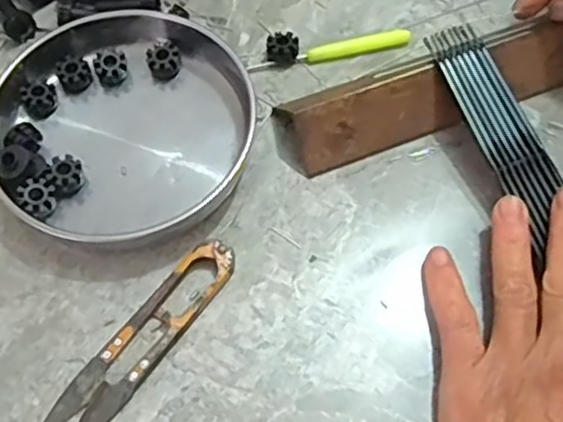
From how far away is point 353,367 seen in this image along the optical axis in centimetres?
32.9

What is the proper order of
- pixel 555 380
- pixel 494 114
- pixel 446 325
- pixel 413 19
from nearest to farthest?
pixel 555 380 → pixel 446 325 → pixel 494 114 → pixel 413 19

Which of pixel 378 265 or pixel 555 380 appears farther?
pixel 378 265

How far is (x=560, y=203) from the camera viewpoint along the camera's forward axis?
34.4cm

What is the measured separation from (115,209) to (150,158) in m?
0.035

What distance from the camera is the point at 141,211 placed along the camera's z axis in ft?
1.187

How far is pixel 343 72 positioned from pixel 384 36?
3.3cm

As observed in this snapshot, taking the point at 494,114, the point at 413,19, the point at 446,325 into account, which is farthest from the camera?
the point at 413,19

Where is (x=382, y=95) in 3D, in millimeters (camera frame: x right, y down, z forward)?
(54, -62, 372)

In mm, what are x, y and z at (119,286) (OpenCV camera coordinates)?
(-80, 37, 344)

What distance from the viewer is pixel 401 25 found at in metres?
0.428

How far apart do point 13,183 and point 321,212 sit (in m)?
0.158

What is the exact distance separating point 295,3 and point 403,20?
0.222 ft

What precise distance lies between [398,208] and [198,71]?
0.142 metres

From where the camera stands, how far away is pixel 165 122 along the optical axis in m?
0.392

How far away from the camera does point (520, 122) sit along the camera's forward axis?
14.39 inches

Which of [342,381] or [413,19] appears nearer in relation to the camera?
[342,381]

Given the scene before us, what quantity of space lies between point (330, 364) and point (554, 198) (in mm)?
137

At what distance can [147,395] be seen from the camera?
0.320 m

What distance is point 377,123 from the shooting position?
1.231ft

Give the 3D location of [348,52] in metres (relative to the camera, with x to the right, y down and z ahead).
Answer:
(0.039, -0.094, 0.410)

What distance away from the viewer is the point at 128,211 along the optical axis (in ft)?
1.189

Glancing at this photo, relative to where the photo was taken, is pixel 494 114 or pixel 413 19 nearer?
pixel 494 114
